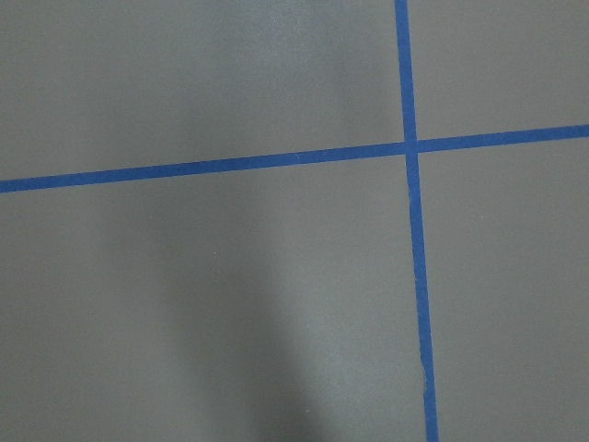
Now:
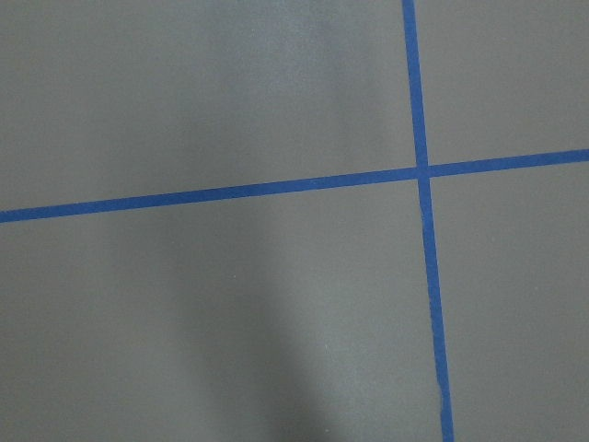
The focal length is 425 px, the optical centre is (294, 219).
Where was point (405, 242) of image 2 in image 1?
[391, 219]
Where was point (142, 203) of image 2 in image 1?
[126, 175]
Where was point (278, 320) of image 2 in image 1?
[262, 296]
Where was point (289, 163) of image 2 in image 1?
[275, 137]
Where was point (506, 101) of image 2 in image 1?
[498, 75]
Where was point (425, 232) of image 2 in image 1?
[412, 209]
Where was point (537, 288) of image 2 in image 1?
[526, 268]
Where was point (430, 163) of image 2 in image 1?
[418, 138]
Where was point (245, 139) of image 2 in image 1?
[230, 112]
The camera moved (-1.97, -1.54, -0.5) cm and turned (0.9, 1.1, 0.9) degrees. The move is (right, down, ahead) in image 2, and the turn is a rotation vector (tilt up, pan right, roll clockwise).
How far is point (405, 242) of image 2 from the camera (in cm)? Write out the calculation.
Same point in image 1: (391, 219)
Lens distortion: small
With the camera's turn undone = (391, 219) rotated by (-0.9, -1.1, -0.9) degrees = (383, 224)
Parallax in x = 383 − 405 = -22 px
Pixels from centre = 383 − 294 = 89 px
Depth = (focal length × move right − pixels from centre × move ahead) / parallax = (425 × (-1.97) − 89 × (-0.5)) / (-22) = (-837.25 − (-44.5)) / (-22) = -792.75 / (-22) = 36.0 cm
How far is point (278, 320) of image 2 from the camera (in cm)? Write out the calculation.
Same point in image 1: (262, 296)
Lens distortion: small
With the camera's turn undone = (262, 296) rotated by (-0.9, -1.1, -0.9) degrees = (255, 304)
Parallax in x = 255 − 278 = -23 px
Pixels from centre = 255 − 294 = -39 px
Depth = (focal length × move right − pixels from centre × move ahead) / parallax = (425 × (-1.97) − (-39) × (-0.5)) / (-23) = (-837.25 − 19.5) / (-23) = -856.75 / (-23) = 37.2 cm
